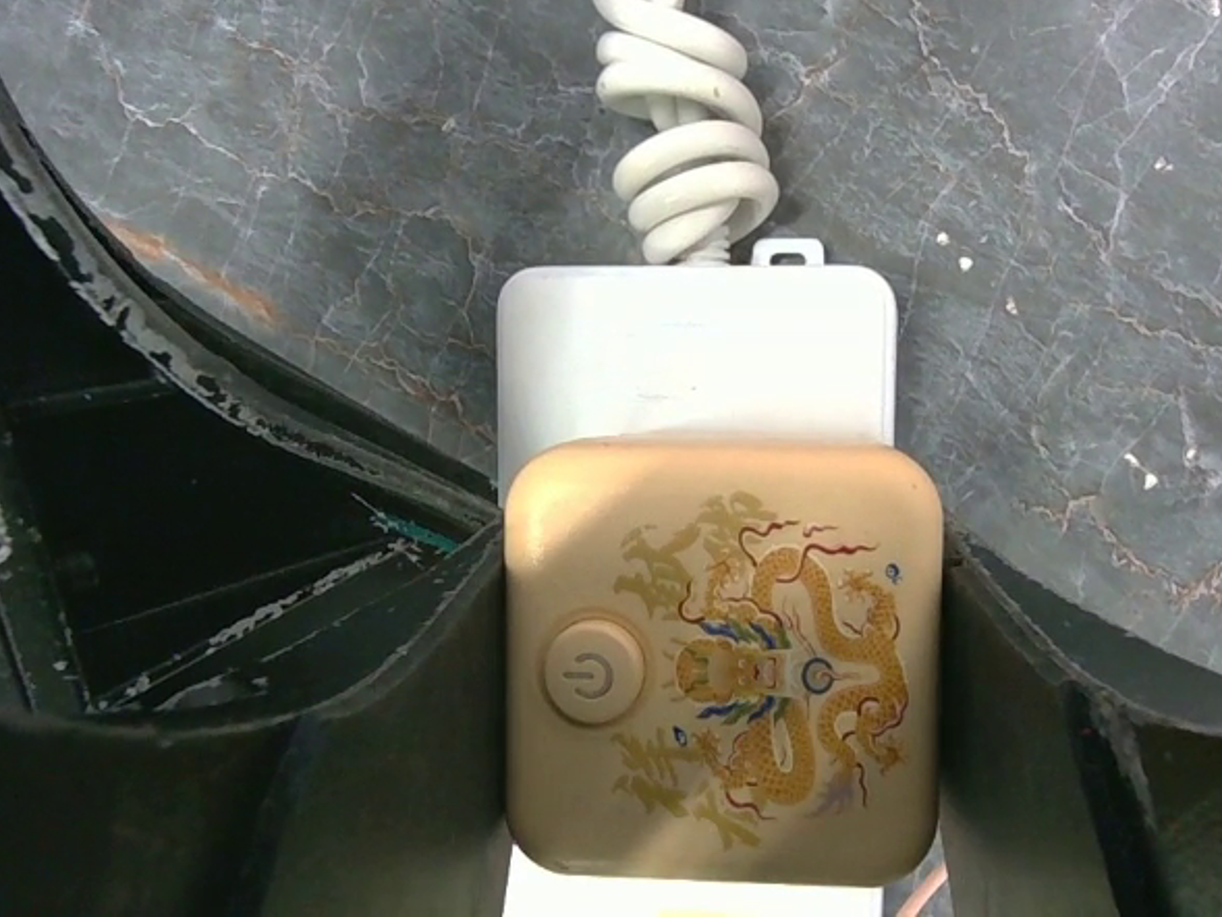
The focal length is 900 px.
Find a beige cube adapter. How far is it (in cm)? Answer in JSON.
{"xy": [720, 563], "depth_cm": 11.1}
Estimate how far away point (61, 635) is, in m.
0.103
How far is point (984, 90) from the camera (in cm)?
19.1
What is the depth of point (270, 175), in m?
0.214
